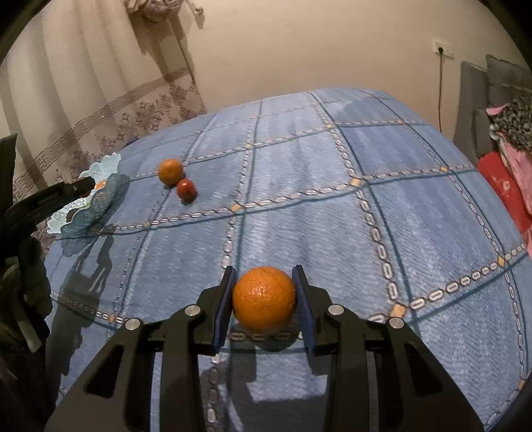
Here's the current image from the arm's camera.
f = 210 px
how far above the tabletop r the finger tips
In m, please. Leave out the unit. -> 0.021
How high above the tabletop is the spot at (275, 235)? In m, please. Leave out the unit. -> 0.000
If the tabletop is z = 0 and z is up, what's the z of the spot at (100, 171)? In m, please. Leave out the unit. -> 0.054
